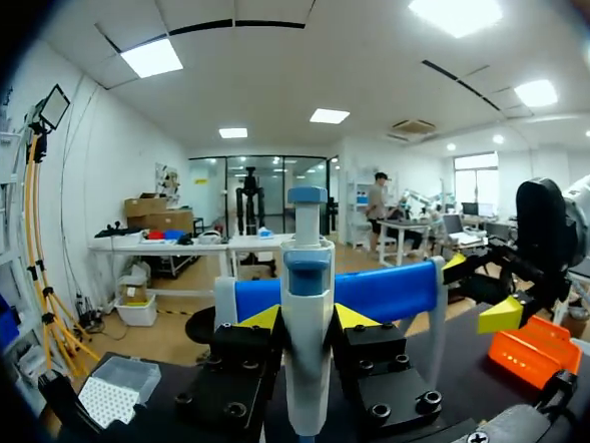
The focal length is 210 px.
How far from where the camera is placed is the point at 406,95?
7.613ft

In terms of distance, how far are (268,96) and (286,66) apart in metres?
0.830

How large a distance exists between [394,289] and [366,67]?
252.5 centimetres

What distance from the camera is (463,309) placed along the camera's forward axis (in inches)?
62.82

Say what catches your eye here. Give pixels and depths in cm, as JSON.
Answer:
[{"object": "pipette", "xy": [307, 267], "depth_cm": 8.2}, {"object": "blue stand", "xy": [388, 291], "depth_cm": 22.8}]

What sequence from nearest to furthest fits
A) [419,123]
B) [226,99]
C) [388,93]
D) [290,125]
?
[388,93] → [226,99] → [419,123] → [290,125]

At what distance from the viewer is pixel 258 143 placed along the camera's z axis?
5.444m

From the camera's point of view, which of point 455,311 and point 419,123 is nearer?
point 455,311

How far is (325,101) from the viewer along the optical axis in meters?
2.878

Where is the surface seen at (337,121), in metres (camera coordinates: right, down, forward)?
(0.773, -1.887, 3.651)

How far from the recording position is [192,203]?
553.2cm

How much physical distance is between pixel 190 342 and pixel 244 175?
4.883 metres

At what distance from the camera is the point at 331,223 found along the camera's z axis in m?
6.139

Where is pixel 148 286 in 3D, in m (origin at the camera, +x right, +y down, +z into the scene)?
(-1.981, 0.847, 2.273)

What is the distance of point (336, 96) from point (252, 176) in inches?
67.53

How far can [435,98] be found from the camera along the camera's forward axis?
2171 millimetres

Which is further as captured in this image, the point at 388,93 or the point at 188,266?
the point at 188,266

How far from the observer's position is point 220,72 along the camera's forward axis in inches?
77.20
